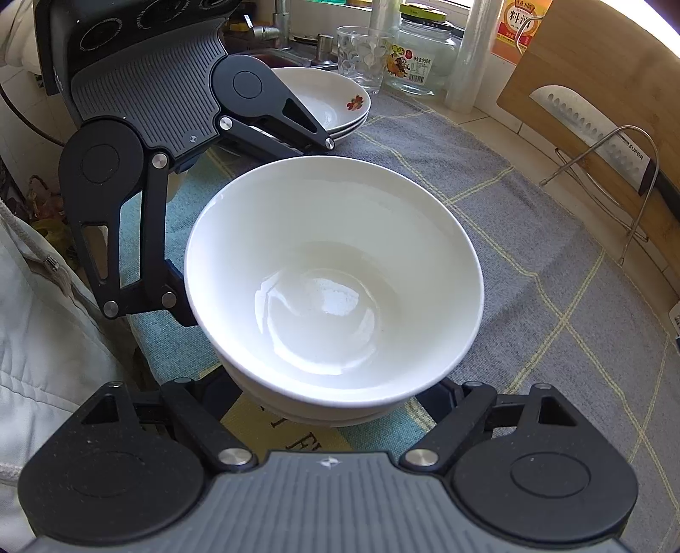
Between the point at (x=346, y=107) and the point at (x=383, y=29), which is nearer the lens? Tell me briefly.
Closer: the point at (x=346, y=107)

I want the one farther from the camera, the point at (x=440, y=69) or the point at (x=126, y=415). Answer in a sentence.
The point at (x=440, y=69) is the more distant one.

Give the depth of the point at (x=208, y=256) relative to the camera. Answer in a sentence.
The depth is 0.107 m.

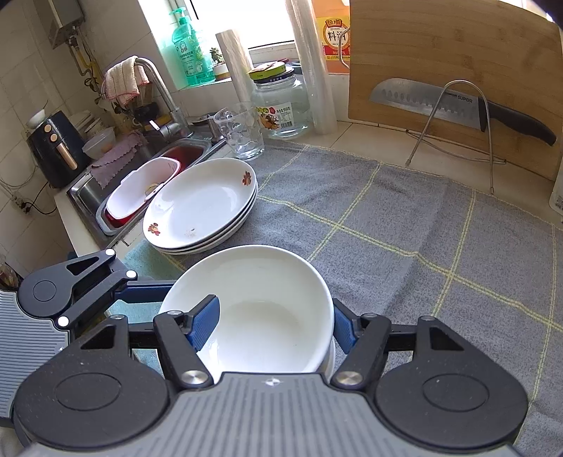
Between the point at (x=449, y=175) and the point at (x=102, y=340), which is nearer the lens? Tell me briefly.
Closer: the point at (x=102, y=340)

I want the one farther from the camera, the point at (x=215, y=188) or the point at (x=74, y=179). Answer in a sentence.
The point at (x=74, y=179) is the more distant one.

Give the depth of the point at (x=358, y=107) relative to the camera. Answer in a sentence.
The depth is 0.365 m.

